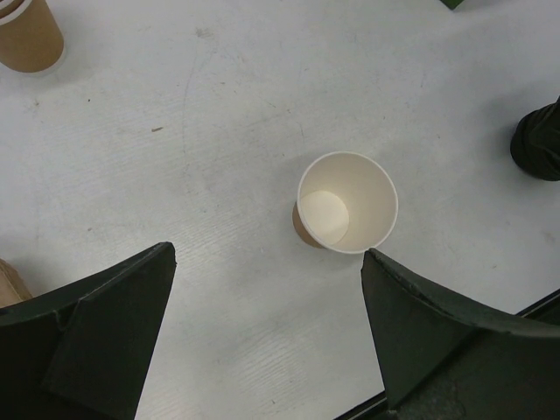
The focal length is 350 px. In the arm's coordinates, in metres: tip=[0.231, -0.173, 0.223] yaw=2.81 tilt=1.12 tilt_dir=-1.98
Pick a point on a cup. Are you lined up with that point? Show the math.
Cup: pixel (346, 205)
Where the gripper would land if it went straight down: (242, 276)
Error right in the image ≈ 0.110 m
Error up in the image ≈ 0.079 m
Image right, in the arm's axes = (cos(yaw), sin(yaw)) = (cos(2.81), sin(2.81)) = (-0.946, 0.326)
Image up, in the arm's axes = (-sin(yaw), cos(yaw)) = (-0.326, -0.946)
Move = error right · image right + error up · image up = 0.110 · (-0.946, 0.326) + 0.079 · (-0.326, -0.946) = (-0.130, -0.039) m
New position = tip + move = (0.231, -0.173) + (-0.130, -0.039) = (0.101, -0.212) m
Length of the move = √((-0.130)² + (-0.039)²) = 0.136 m
Lined up (within 0.02 m)? 0.136 ≥ 0.02, so no
